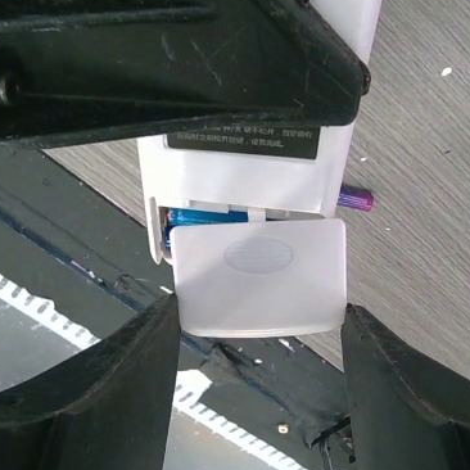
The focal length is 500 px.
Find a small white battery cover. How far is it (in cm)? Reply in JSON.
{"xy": [260, 276], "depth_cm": 14.2}
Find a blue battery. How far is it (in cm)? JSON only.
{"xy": [198, 215], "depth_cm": 13.9}
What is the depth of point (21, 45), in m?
0.094
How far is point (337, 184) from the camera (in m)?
0.127
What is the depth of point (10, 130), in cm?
9.8
